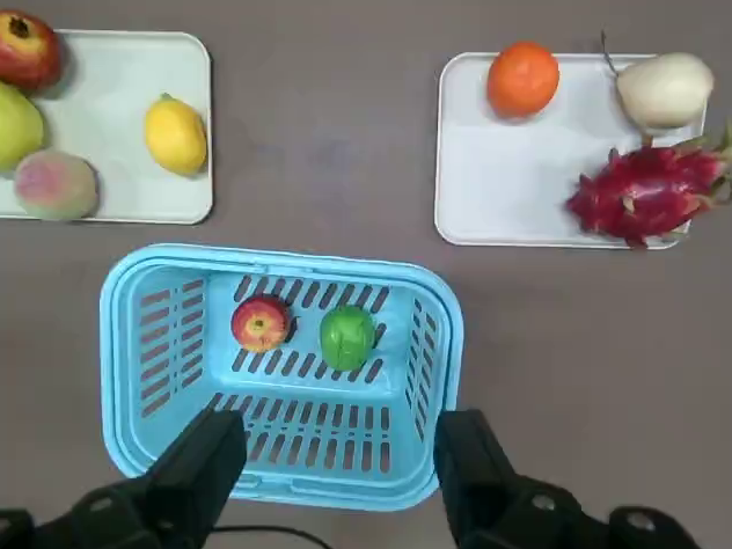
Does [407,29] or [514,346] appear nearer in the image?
[407,29]

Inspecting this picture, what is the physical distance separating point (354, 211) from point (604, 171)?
11.14 inches

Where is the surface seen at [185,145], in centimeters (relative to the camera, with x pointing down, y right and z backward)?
(-14.2, -19.8, -49.5)

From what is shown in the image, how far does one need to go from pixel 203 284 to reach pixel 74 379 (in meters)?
0.234

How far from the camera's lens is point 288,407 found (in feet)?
1.816

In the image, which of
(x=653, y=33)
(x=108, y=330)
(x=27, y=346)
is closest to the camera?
(x=108, y=330)

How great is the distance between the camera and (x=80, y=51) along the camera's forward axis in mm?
533

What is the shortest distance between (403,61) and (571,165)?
0.765 feet

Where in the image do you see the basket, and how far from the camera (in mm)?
(282, 488), 425 mm

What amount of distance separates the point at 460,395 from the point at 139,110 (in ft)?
1.748

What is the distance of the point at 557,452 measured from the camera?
1.923 ft

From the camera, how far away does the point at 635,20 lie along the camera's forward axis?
50.5 centimetres

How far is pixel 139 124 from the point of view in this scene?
0.544 m

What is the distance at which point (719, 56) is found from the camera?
0.507 meters

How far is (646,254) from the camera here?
0.543 m

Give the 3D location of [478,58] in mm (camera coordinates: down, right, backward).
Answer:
(-249, 130, -514)

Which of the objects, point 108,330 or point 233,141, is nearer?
point 108,330

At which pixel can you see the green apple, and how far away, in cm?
(346, 338), 49.9 cm

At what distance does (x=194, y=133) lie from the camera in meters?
0.499
